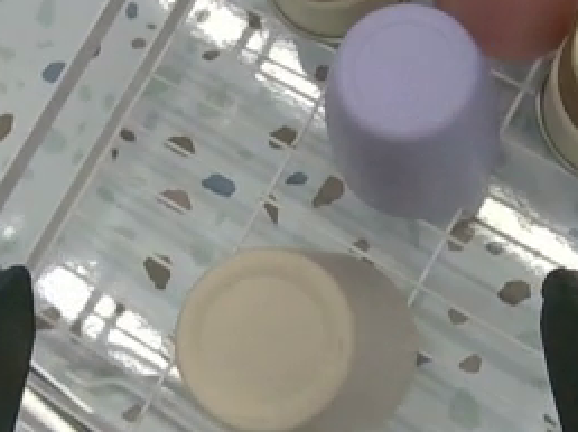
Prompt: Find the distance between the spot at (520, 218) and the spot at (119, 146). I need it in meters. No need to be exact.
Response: 0.22 m

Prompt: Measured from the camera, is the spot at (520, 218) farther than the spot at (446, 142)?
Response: yes

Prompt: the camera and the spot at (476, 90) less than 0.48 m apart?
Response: yes

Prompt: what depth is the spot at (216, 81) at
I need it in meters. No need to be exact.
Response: 0.49 m

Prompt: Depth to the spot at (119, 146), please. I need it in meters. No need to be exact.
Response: 0.49 m

